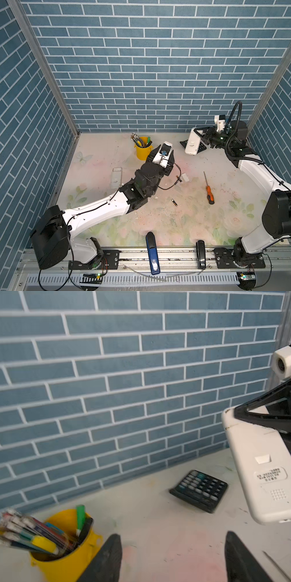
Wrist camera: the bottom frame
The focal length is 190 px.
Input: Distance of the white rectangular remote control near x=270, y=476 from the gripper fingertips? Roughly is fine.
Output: 14 cm
